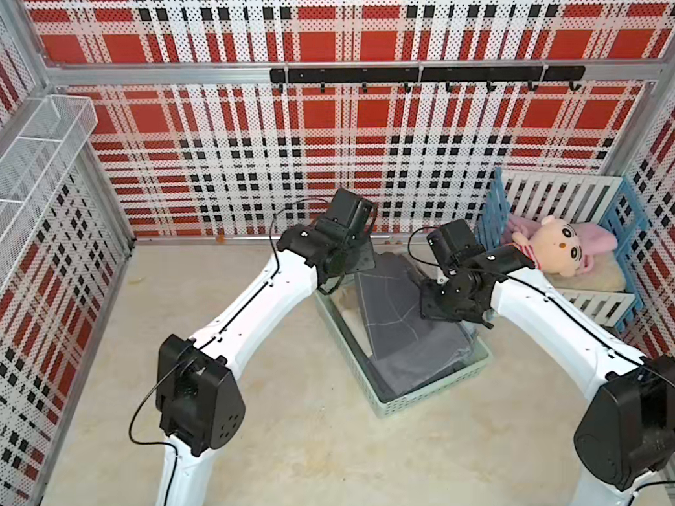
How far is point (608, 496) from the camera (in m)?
0.535
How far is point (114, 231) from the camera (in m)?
1.200
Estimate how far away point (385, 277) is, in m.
0.953
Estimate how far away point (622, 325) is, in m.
1.044
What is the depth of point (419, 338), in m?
0.882
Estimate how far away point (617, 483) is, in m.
0.493
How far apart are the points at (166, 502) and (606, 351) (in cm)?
55.6
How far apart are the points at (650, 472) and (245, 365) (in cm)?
47.5
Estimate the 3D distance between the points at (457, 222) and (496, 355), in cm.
33.5
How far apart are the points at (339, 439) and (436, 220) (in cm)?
65.3
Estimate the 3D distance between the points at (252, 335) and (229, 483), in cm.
43.6
